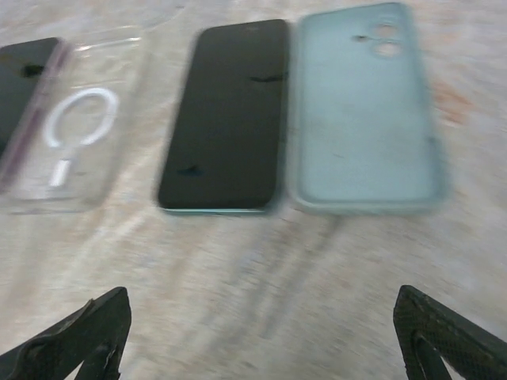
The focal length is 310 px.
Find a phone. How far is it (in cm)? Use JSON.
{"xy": [230, 115], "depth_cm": 18.5}
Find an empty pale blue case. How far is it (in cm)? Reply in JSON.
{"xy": [364, 111], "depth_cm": 17.9}
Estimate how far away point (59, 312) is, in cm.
15.4
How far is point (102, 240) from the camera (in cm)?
16.9
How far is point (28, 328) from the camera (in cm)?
15.3
